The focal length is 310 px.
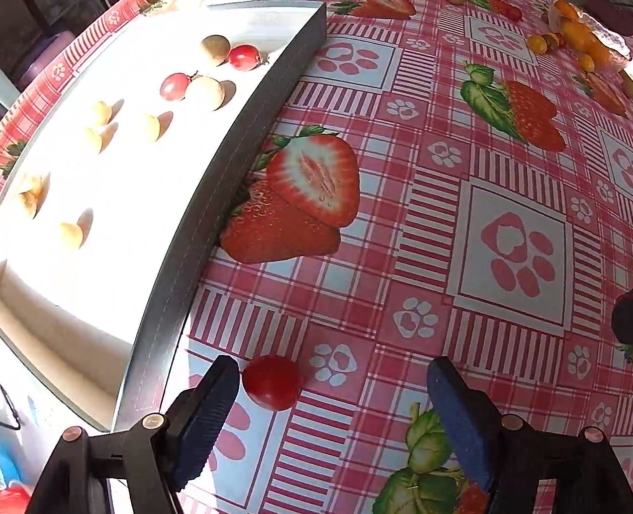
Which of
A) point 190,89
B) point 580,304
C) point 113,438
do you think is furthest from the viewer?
point 190,89

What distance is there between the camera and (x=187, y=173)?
15.9 cm

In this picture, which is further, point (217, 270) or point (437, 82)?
point (437, 82)

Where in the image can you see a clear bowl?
[615,46]

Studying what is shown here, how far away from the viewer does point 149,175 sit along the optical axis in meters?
0.162

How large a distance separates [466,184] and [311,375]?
0.408 ft

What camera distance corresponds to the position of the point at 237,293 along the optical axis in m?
0.137

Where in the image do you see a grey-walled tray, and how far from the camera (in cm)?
(230, 173), 13.9 cm

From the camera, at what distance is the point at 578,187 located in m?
0.143

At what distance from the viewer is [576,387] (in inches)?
4.11

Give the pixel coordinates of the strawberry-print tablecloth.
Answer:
[429, 237]

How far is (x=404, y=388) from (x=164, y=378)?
0.353 feet

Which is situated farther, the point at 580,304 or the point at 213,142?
the point at 213,142

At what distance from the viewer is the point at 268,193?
0.154 metres

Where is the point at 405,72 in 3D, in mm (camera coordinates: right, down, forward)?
(61, -133, 184)

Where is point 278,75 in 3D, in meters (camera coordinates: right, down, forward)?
(-0.023, -0.103, 0.151)

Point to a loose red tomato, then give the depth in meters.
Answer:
(272, 383), 0.108 meters

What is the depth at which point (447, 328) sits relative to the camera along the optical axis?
4.87 inches

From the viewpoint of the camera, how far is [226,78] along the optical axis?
18.7cm

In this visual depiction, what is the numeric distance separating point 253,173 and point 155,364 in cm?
10.8

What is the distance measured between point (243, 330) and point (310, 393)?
4.0cm
